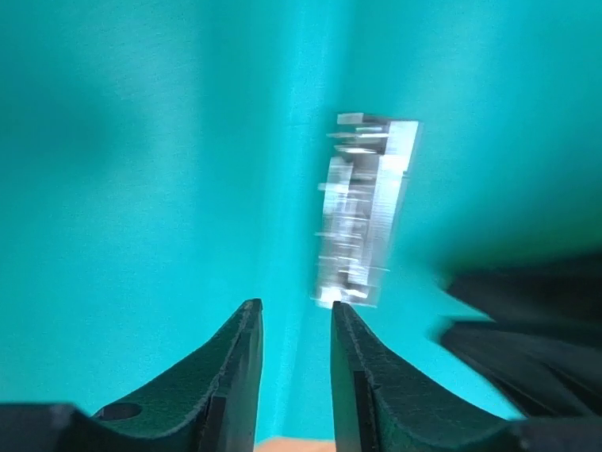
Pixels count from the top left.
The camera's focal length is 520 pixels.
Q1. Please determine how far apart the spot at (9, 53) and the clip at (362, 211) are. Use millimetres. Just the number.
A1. 159

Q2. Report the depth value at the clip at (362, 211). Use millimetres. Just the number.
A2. 250

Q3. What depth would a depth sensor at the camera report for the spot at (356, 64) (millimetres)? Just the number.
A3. 209

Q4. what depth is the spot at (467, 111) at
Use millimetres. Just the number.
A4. 249

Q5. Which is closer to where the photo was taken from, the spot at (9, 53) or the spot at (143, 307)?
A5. spot at (9, 53)

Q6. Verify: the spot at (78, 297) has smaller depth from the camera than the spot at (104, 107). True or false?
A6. false

